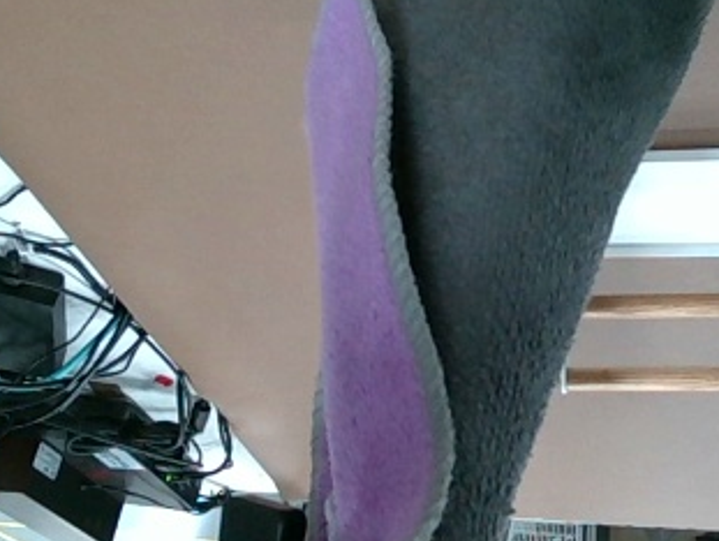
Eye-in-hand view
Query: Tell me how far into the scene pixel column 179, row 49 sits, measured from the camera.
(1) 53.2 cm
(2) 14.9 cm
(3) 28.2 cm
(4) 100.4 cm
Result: 1
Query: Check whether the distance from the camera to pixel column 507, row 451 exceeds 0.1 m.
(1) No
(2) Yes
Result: 2
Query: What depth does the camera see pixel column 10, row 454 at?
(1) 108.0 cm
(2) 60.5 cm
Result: 1
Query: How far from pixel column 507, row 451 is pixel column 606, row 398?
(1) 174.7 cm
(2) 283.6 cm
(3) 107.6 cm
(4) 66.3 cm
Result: 4
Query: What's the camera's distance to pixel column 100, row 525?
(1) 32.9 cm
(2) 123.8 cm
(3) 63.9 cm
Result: 2
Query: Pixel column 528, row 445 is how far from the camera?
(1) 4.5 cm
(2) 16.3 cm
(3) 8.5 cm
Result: 2
